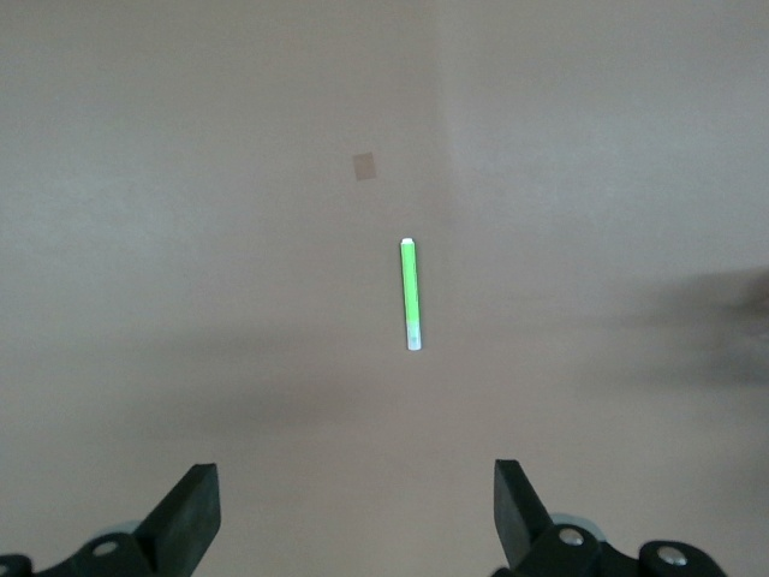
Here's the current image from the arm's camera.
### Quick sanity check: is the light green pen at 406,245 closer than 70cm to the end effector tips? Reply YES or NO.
YES.

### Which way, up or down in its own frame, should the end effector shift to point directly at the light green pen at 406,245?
Up.

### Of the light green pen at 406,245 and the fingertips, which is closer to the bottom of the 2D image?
The fingertips.

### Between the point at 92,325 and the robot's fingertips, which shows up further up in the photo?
The point at 92,325.

